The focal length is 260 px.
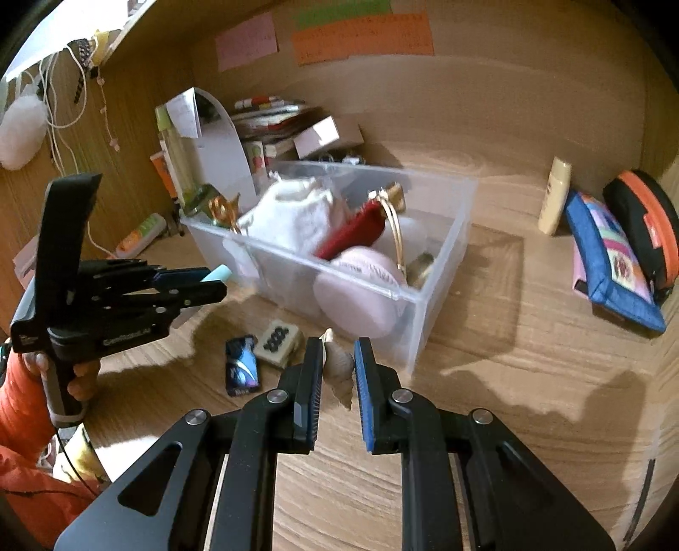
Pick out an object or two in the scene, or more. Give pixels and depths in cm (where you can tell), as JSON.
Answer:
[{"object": "pouches", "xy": [611, 254]}, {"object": "shell", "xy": [338, 365], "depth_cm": 12.2}]

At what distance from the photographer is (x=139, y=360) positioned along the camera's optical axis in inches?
7.85

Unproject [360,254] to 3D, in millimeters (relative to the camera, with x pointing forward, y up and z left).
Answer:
(164, 17, -16)

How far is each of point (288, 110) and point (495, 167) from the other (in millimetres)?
294

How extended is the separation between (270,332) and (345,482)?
12.0 centimetres

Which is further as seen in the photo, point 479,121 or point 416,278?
point 479,121

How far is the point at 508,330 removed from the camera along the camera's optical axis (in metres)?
0.176

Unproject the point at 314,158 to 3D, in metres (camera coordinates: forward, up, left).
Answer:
(0.338, 0.172, 0.029)

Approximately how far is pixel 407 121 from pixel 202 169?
33.4 cm

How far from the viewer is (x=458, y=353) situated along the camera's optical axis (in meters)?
0.172

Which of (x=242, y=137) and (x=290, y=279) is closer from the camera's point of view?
(x=290, y=279)

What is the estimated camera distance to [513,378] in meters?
0.146

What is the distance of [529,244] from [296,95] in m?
0.400

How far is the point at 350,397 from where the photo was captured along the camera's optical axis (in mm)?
121

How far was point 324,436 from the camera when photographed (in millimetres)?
143

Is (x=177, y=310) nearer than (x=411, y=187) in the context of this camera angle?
Yes

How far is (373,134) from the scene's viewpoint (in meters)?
0.339

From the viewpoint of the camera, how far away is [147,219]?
37.9cm
